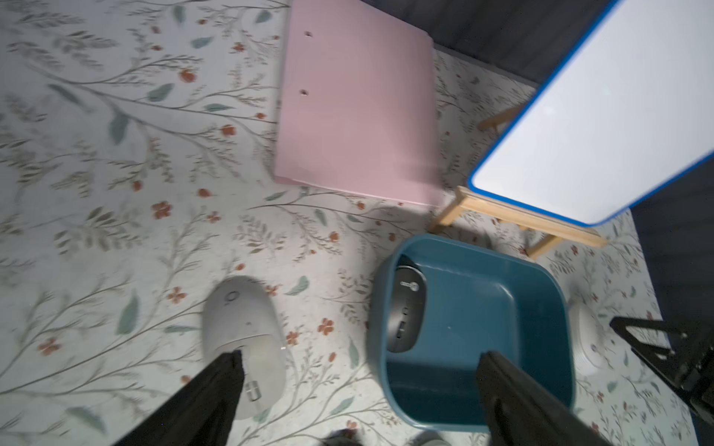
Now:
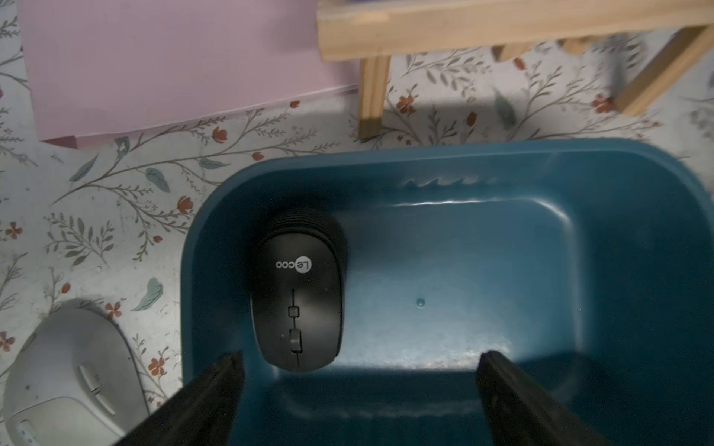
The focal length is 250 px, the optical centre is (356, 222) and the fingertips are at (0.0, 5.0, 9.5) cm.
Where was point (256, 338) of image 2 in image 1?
[387, 323]
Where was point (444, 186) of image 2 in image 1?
[469, 266]
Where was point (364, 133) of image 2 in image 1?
[432, 230]
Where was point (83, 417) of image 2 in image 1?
[275, 352]
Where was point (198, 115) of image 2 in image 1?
[356, 192]
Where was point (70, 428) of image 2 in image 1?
[266, 358]
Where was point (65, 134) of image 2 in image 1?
[287, 176]
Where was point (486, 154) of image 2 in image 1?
[493, 255]
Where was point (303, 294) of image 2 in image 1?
[411, 302]
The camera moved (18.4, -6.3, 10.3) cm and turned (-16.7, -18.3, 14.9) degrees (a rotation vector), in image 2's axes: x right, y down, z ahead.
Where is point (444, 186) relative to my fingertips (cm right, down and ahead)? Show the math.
In image 1: (469, 266)
Lens distortion: small
Without the rotation = (469, 266) rotated by (16.7, 18.3, -14.9) degrees = (587, 144)
Disparity in x = 587 − 444 = 143 px
Pixels from centre = 587 − 356 = 231 px
Depth = (focal length × move right − pixels from centre × move ahead) ÷ disparity = (250 × 18.4 − 231 × 10.3) ÷ 143 = (4600 − 2379.3) ÷ 143 = 2220.7 ÷ 143 = 15.5 cm
Right of the camera = (x − centre x) × depth ÷ focal length = (444 − 356) × 15.5 ÷ 250 = 5.5 cm
Down from the camera = (y − centre y) × depth ÷ focal length = (186 − 222) × 15.5 ÷ 250 = -2.2 cm
From the fingertips = (right, down, depth) − fingertips = (5.5, -2.2, 15.5) − (0.0, 5.0, 9.5) = (5.5, -7.2, 6.0) cm
Between the fingers? no
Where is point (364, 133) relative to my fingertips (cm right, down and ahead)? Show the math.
In image 1: (432, 230)
Lens distortion: small
Without the rotation = (432, 230) rotated by (16.7, 18.3, -14.9) degrees = (528, 114)
Disparity in x = 528 − 364 = 164 px
Pixels from centre = 528 − 356 = 172 px
Depth = (focal length × move right − pixels from centre × move ahead) ÷ disparity = (250 × 18.4 − 172 × 10.3) ÷ 164 = (4600 − 1771.6) ÷ 164 = 2828.4 ÷ 164 = 17.2 cm
Right of the camera ≈ 0.6 cm
Down from the camera ≈ -5.7 cm
From the fingertips = (right, down, depth) − fingertips = (0.6, -5.7, 17.2) − (0.0, 5.0, 9.5) = (0.6, -10.7, 7.7) cm
Between the fingers? no
